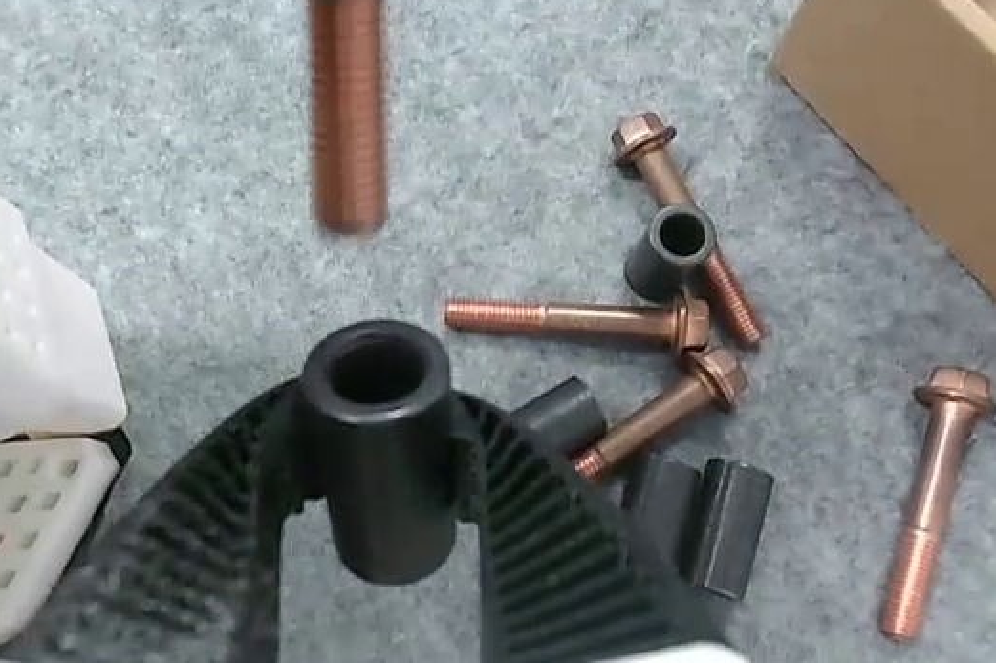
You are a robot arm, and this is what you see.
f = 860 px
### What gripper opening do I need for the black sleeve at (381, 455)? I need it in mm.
22 mm.

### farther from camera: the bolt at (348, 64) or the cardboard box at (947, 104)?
The cardboard box.

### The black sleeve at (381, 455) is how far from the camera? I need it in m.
0.118 m.

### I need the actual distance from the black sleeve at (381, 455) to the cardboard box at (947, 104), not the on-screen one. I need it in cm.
18.4 cm.

